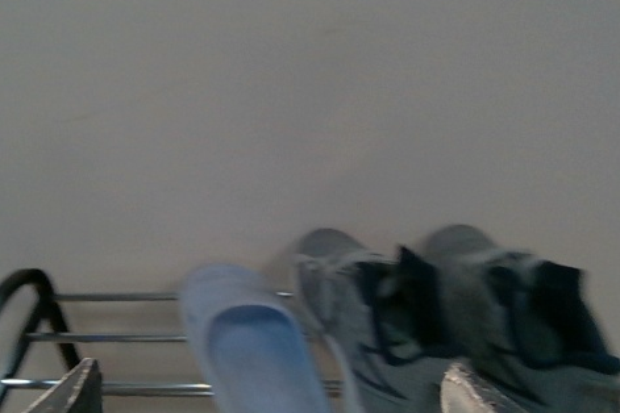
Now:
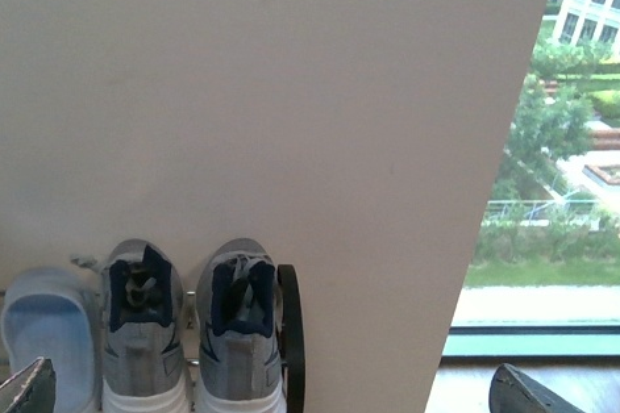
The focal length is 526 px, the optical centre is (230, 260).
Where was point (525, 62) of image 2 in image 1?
out of view
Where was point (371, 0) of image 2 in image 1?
out of view
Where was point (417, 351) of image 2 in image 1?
hidden
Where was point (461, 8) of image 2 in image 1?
out of view
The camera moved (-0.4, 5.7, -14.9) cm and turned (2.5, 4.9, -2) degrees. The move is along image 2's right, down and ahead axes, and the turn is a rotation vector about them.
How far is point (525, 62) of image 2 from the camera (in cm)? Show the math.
Same point in image 1: out of view, so can't triangulate
Depth ≈ 55.7 cm
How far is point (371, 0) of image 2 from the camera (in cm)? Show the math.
Same point in image 1: out of view, so can't triangulate
Depth ≈ 52.6 cm
